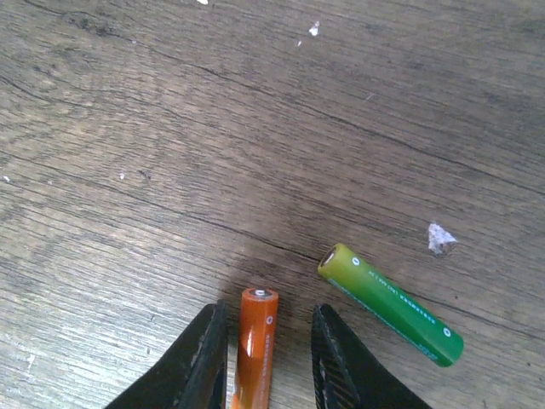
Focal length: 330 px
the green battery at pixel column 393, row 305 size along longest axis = 4.3cm
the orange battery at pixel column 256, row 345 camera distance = 9.0cm
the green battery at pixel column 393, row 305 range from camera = 8.7cm
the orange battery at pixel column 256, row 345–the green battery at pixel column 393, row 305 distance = 3.8cm
